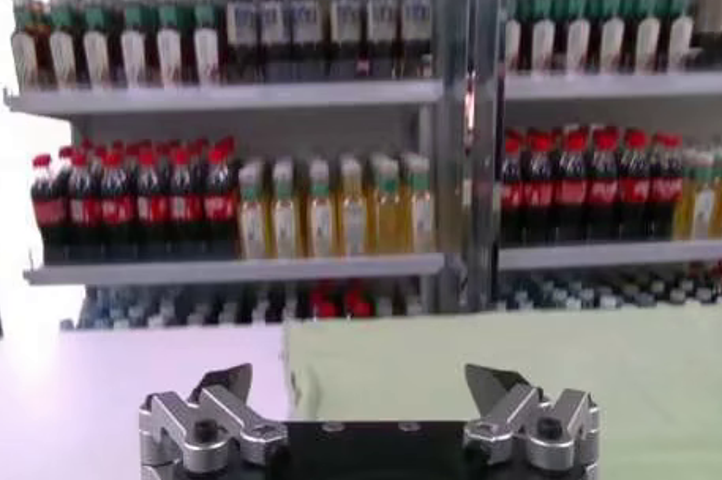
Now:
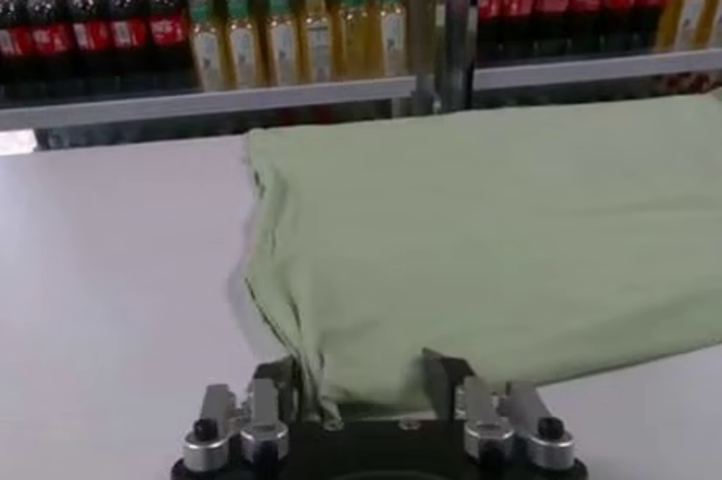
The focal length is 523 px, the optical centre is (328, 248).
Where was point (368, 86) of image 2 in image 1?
[399, 262]
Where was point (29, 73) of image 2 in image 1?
[92, 237]
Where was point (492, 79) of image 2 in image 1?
[516, 260]
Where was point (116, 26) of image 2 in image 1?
[174, 200]
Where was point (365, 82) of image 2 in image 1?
[396, 259]
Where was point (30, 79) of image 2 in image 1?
[92, 242]
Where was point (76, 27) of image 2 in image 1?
[140, 200]
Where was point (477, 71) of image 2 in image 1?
[502, 252]
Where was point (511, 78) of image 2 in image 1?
[535, 259]
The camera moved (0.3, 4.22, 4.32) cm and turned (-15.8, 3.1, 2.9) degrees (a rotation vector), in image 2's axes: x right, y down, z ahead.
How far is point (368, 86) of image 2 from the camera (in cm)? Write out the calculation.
Same point in image 1: (399, 262)
Lens distortion: small
With the camera's turn undone = (399, 262) rotated by (15.8, -3.1, -2.9) degrees = (369, 112)
Shift in y = 112 − 86 = 26 px
Pixels from centre = 112 − 248 = -136 px
Depth = (focal length × move down − pixels from centre × move ahead) / shift = (523 × 4.22 − (-136) × 4.32) / 26 = (2207.06 − (-587.52)) / 26 = 2794.58 / 26 = 107.5 cm
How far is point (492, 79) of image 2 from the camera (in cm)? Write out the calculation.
Same point in image 1: (516, 260)
Lens distortion: small
With the camera's turn undone = (516, 260) rotated by (15.8, -3.1, -2.9) degrees = (487, 105)
Shift in y = 105 − 79 = 26 px
Pixels from centre = 105 − 248 = -143 px
Depth = (focal length × move down − pixels from centre × move ahead) / shift = (523 × 4.22 − (-143) × 4.32) / 26 = (2207.06 − (-617.76)) / 26 = 2824.82 / 26 = 108.6 cm
